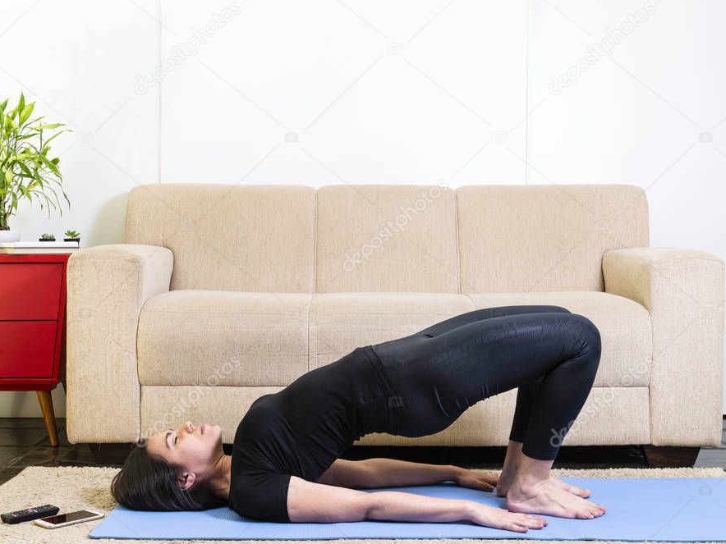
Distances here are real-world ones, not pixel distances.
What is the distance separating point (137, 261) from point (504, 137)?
177 centimetres

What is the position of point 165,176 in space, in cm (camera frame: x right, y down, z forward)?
(-88, -43, 343)

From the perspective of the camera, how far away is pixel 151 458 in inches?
73.1

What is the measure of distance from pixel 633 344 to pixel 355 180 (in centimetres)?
150

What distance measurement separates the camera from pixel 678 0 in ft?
11.3

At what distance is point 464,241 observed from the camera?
309 cm

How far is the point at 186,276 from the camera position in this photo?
3.02 m

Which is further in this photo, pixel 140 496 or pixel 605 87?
pixel 605 87

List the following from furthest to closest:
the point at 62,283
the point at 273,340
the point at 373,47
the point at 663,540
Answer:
the point at 373,47, the point at 62,283, the point at 273,340, the point at 663,540

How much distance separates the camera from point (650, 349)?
2431mm

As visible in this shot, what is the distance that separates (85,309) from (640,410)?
70.3 inches

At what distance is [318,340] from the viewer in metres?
2.41

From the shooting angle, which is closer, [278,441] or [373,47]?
[278,441]

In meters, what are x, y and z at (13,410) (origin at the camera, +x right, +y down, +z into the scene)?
(-1.53, 0.61, 3.35)

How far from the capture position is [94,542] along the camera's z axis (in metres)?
1.76

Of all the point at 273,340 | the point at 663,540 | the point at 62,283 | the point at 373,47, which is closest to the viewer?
the point at 663,540

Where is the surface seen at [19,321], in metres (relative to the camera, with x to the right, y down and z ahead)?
(-1.25, 0.18, 2.78)

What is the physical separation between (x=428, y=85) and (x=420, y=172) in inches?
15.4

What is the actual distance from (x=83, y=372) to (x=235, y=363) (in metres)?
0.49

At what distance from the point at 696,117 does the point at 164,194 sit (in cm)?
235

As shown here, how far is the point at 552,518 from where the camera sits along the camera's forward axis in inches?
74.6

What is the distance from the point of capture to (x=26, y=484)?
2.24 m
